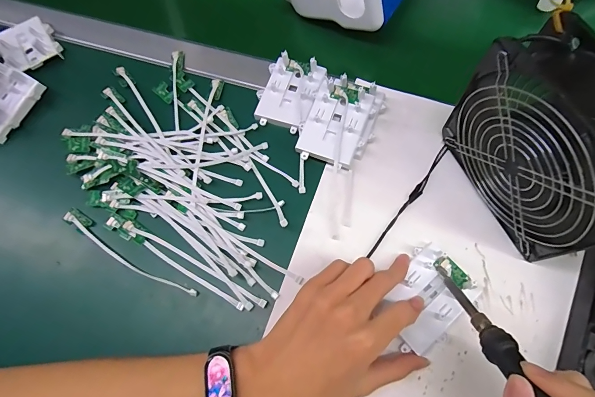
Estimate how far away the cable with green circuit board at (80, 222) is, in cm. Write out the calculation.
Endpoints: (68, 211), (192, 296)
Physical size ≈ 14.6 cm
Apparent size = √((192 - 68)² + (296 - 211)²) = 150 px
Focal length ≈ 340 px
Distance = focal length · physical size / apparent size = 340 · 14.6 / 150 = 33.1 cm
